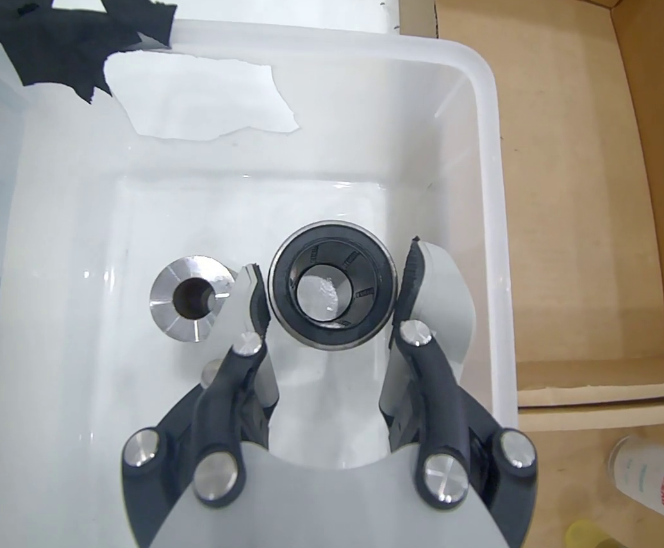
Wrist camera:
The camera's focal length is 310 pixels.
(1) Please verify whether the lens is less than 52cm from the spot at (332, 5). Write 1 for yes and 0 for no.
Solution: 1
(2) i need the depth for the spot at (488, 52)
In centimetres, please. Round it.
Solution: 22cm
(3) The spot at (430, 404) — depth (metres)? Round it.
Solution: 0.07m
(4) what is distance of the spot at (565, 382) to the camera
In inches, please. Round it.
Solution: 5in
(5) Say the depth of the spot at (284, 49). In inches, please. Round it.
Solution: 4in
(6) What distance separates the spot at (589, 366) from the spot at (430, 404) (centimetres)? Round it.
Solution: 17cm
